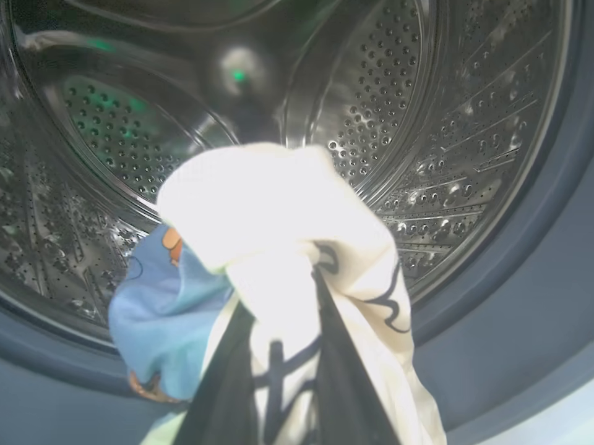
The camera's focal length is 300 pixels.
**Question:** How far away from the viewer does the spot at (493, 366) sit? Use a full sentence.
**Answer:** Looking through the camera, the spot at (493, 366) is about 13.1 cm away.

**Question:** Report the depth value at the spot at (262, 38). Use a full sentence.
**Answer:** The image puts the spot at (262, 38) at a depth of 32.8 cm.

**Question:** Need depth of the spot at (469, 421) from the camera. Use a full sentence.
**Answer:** By my estimate, the spot at (469, 421) is 13.0 cm from the camera.

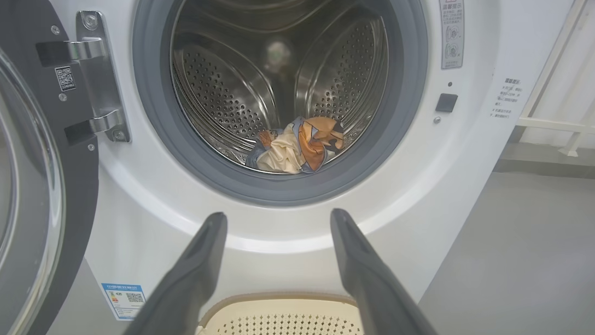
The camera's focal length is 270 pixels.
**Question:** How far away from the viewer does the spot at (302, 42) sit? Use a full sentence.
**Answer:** Looking through the camera, the spot at (302, 42) is about 60.5 cm away.

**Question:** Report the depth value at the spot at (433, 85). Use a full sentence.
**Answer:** The image puts the spot at (433, 85) at a depth of 32.5 cm.

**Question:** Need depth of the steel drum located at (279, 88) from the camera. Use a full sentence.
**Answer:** By my estimate, the steel drum located at (279, 88) is 64.3 cm from the camera.

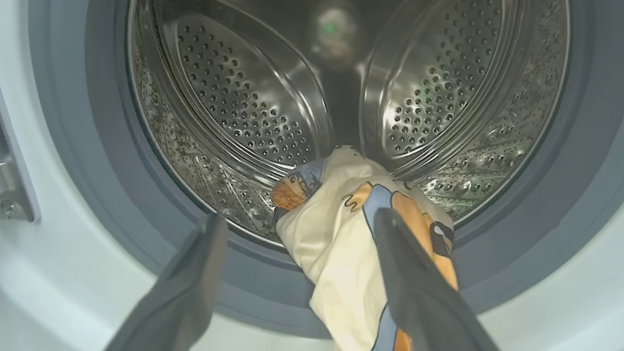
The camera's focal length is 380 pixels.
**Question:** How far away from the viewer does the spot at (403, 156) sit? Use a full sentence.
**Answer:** Looking through the camera, the spot at (403, 156) is about 57.6 cm away.

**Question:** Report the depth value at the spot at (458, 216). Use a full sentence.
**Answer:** The image puts the spot at (458, 216) at a depth of 31.0 cm.

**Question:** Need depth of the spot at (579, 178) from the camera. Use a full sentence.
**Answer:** By my estimate, the spot at (579, 178) is 21.6 cm from the camera.

